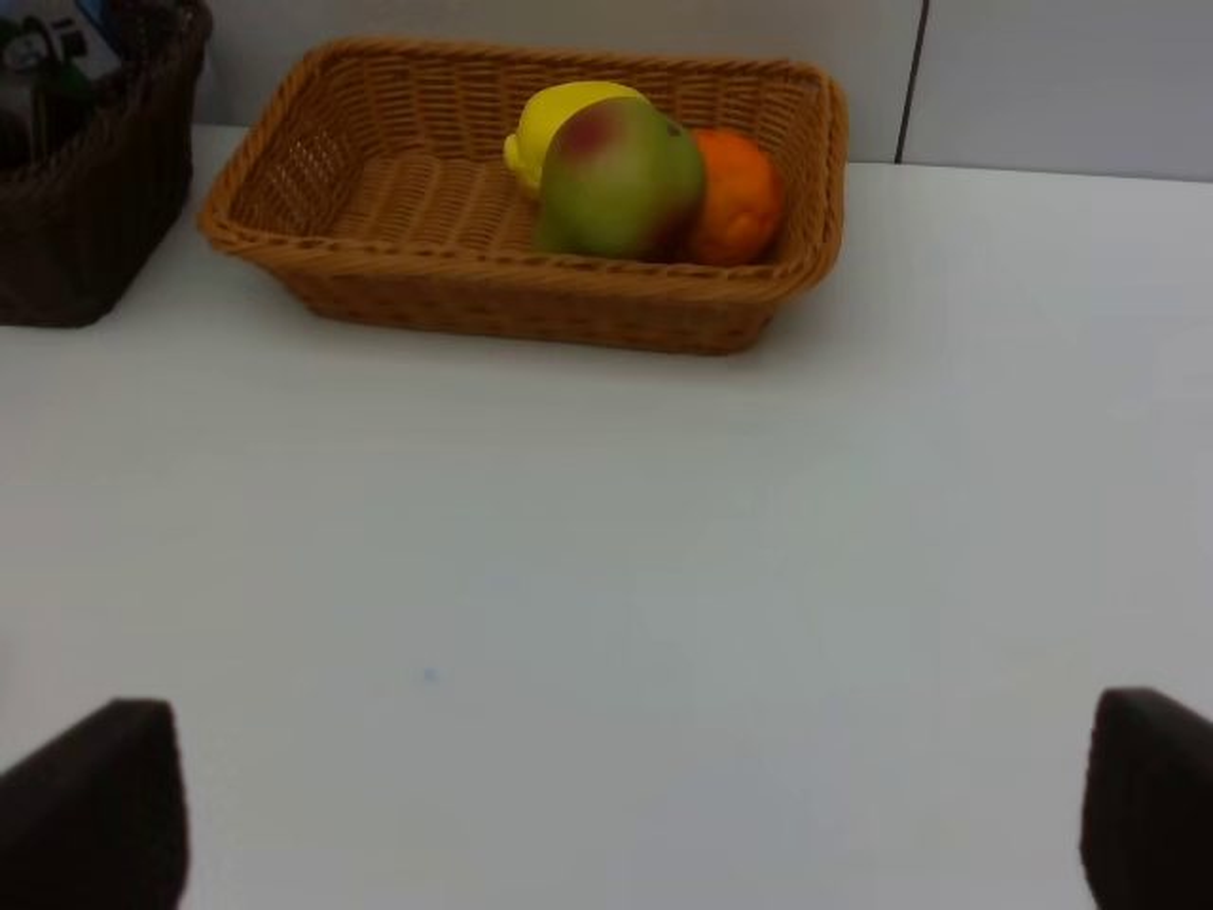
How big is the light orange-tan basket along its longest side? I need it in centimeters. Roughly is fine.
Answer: 30 centimeters.
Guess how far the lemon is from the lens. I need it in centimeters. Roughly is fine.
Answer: 60 centimeters.
